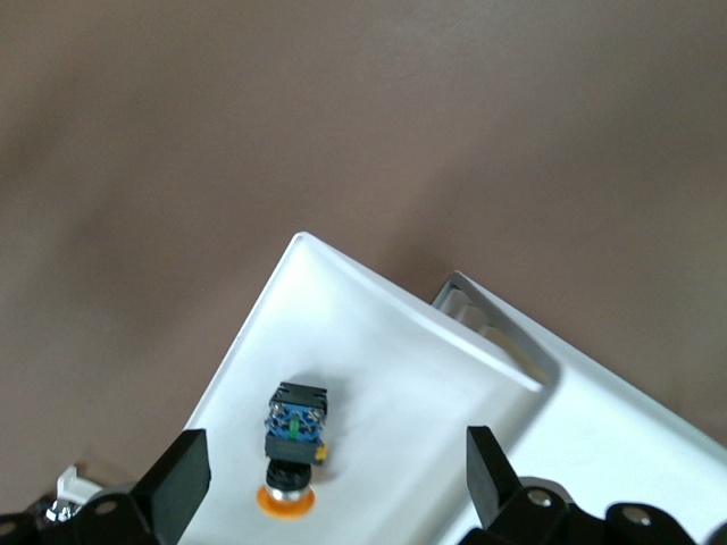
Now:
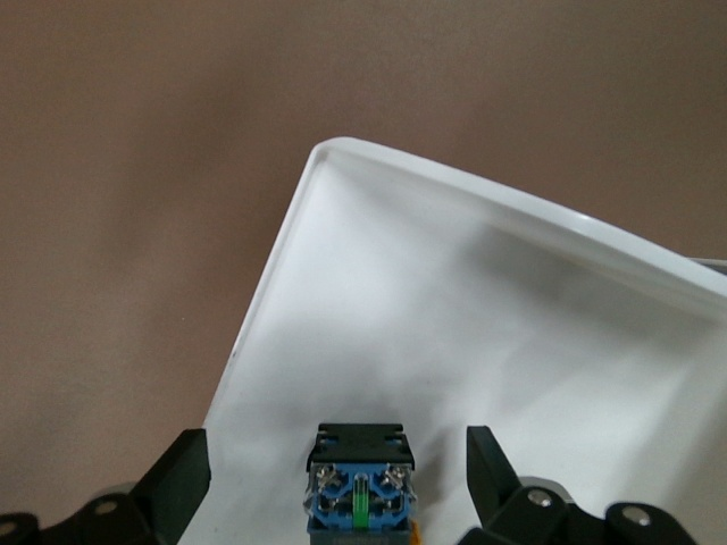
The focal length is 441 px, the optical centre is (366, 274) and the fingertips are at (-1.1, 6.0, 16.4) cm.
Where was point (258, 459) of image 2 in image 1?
[245, 395]
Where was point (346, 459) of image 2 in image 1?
[289, 402]
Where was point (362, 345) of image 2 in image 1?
[311, 340]
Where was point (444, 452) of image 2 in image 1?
[350, 408]
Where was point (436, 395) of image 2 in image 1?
[349, 376]
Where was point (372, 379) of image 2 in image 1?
[313, 363]
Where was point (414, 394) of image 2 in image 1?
[336, 374]
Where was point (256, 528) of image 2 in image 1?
[238, 431]
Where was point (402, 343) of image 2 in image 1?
[333, 346]
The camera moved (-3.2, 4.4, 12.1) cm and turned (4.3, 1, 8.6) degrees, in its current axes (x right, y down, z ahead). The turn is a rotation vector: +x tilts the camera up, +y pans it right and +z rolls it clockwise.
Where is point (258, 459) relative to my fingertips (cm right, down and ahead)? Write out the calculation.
In image 1: (245, 395)
Lens distortion: small
Corrected for the turn = (245, 395) rotated by (-4.3, -1, -8.6) degrees = (256, 450)
Disparity in y = 450 - 459 = -9 px, too small to triangulate
Estimated depth ~ 16.7 cm
Right of the camera = (x - centre x) * depth / focal length = (258 - 366) * 16.7 / 441 = -4.1 cm
Down from the camera = (y - centre y) * depth / focal length = (459 - 274) * 16.7 / 441 = 7.0 cm
Offset = (right, down, depth) - fingertips = (-4.1, 7.0, 16.7) - (-1.1, 6.0, 16.4) = (-3.0, 1.0, 0.3) cm
Between the fingers? maybe
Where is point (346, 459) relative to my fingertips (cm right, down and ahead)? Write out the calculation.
In image 1: (289, 402)
Lens distortion: small
Corrected for the turn = (289, 402) rotated by (-4.3, -1, -8.6) degrees = (302, 450)
Disparity in x = 302 - 346 = -44 px
Pixels from centre = 302 - 366 = -64 px
Depth = (focal length * move right - pixels from centre * move ahead) / disparity = (441 * (-3.2) - (-64) * 12.1) / (-44) = (-1411.2 - (-774.4)) / (-44) = -636.8 / (-44) = 14.5 cm
Right of the camera = (x - centre x) * depth / focal length = (346 - 366) * 14.5 / 441 = -0.7 cm
Down from the camera = (y - centre y) * depth / focal length = (459 - 274) * 14.5 / 441 = 6.1 cm
Offset = (right, down, depth) - fingertips = (-0.7, 6.1, 14.5) - (-1.1, 6.0, 16.4) = (0.4, 0.1, -1.9) cm
Between the fingers? yes
